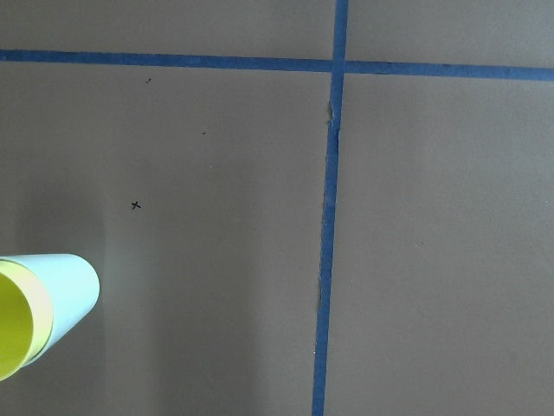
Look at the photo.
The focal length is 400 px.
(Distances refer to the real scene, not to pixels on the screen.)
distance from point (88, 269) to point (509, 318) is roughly 352 mm
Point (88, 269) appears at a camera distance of 332 mm.
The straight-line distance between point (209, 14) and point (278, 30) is 59 mm.
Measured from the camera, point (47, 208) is 346 mm away.
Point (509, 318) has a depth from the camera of 333 mm.
